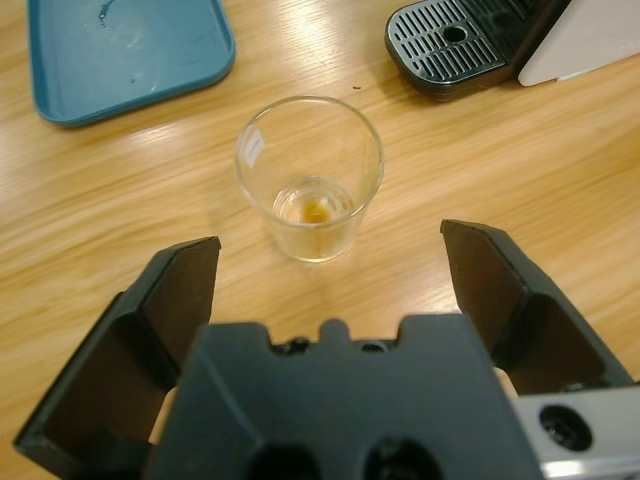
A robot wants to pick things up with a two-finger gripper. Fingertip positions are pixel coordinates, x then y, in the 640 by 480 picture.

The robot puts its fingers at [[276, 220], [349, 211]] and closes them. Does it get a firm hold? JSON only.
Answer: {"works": false, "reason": "too_narrow"}

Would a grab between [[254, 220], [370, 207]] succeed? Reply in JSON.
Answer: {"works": true}

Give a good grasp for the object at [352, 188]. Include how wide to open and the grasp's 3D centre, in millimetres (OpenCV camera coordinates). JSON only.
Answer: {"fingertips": [[252, 220], [372, 211]], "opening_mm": 90, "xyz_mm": [-10, -32, 222]}

